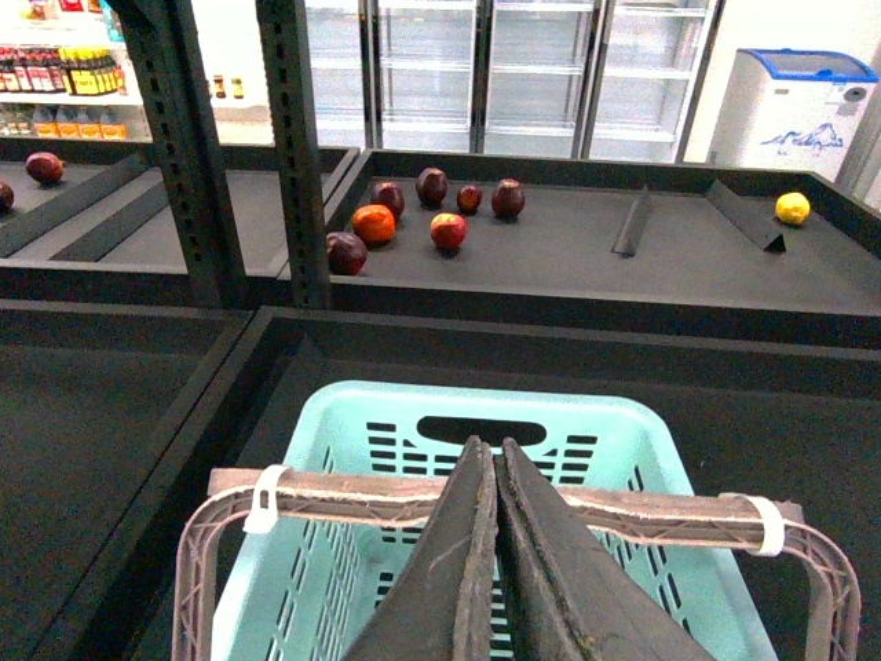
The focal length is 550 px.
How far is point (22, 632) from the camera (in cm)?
41.5
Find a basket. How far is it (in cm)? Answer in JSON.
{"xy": [307, 581], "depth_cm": 37.0}
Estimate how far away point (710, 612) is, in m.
0.308
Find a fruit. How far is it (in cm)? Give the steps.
Location: (432, 179)
Opposite edges: (431, 168), (431, 207)
Apparent size = 207 − 168 = 39 px
Real size ≈ 9.2 cm
Distance from the camera = focal length × real size / apparent size = 550 × 9.2 / 39 = 129.7 cm
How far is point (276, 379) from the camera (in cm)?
74.4
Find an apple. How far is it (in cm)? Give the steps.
Location: (448, 226)
Opposite edges: (429, 227), (466, 235)
Apparent size = √((466 − 429)² + (235 − 227)²) = 38 px
Real size ≈ 7.7 cm
Distance from the camera = focal length × real size / apparent size = 550 × 7.7 / 38 = 111.4 cm
